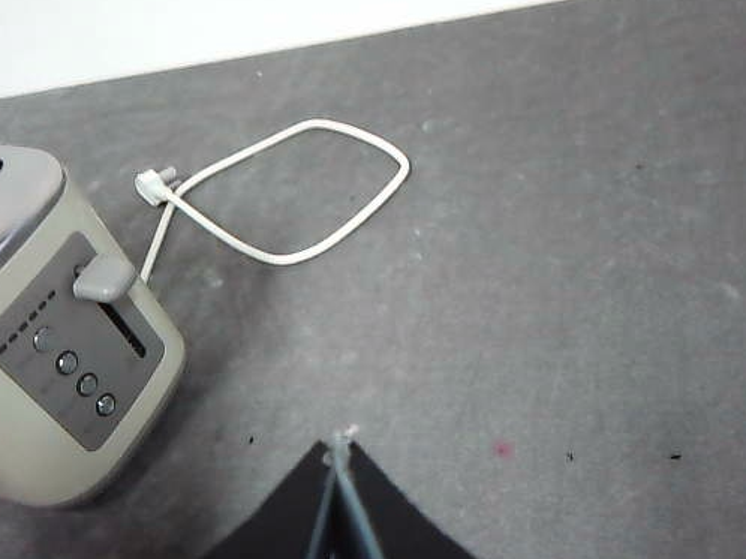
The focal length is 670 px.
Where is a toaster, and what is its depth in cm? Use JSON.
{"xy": [21, 358], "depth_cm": 35.0}
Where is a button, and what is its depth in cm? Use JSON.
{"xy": [107, 403], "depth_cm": 40.4}
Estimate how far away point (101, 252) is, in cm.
38.9
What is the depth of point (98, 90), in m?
0.849
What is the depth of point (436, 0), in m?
0.729
